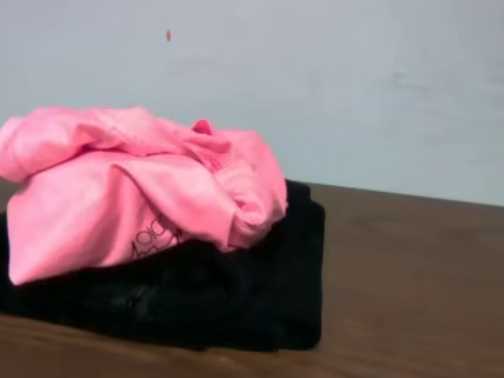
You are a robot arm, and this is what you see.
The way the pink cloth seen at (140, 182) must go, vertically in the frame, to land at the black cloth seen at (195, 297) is down.
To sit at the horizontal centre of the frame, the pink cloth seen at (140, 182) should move right.
